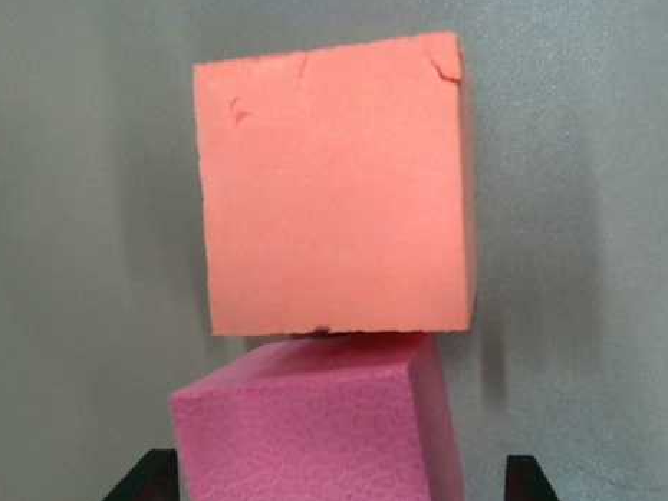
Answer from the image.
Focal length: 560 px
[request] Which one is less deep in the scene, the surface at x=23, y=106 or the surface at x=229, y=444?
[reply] The surface at x=229, y=444 is closer to the camera.
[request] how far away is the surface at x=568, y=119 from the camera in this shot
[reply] 6.3 in from the camera.
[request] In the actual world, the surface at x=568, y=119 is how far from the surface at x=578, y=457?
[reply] About 4.1 in, straight-line.
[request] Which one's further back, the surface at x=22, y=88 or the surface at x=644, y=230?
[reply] The surface at x=22, y=88 is more distant.
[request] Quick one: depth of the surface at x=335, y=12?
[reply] 7.0 in or so.
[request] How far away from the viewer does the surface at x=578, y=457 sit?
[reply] 6.6 in or so.
